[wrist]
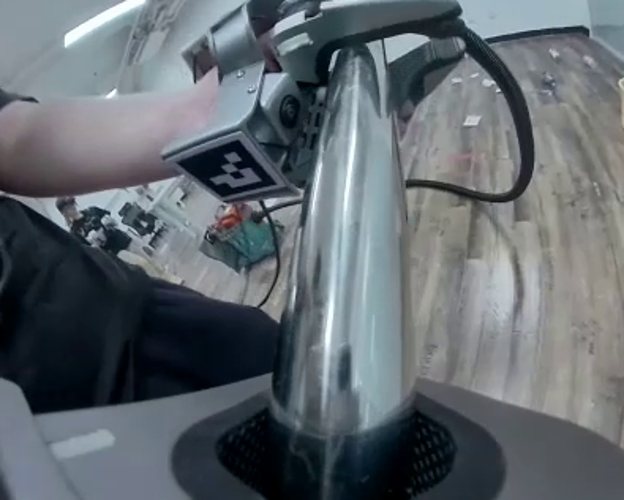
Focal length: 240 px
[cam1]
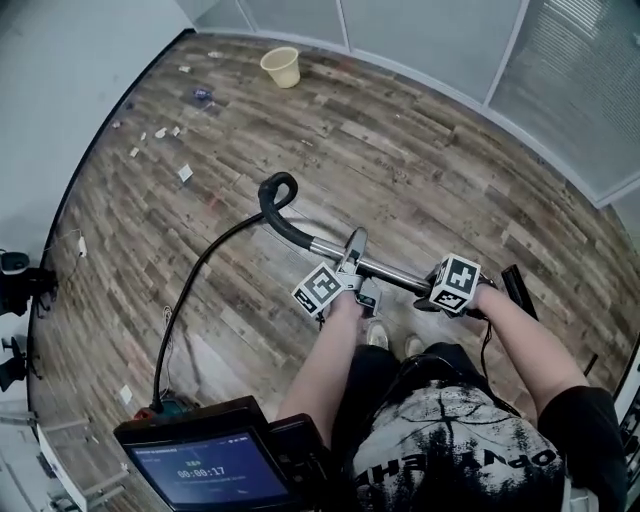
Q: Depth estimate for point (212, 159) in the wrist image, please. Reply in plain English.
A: I'd estimate 13.0 cm.
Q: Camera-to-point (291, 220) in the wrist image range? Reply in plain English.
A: It's about 182.7 cm away.
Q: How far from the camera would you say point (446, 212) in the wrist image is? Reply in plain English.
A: 101.7 cm.
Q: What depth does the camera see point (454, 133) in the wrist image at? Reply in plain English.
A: I'd say 130.2 cm.
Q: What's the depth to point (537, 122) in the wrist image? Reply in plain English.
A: I'd estimate 93.5 cm.
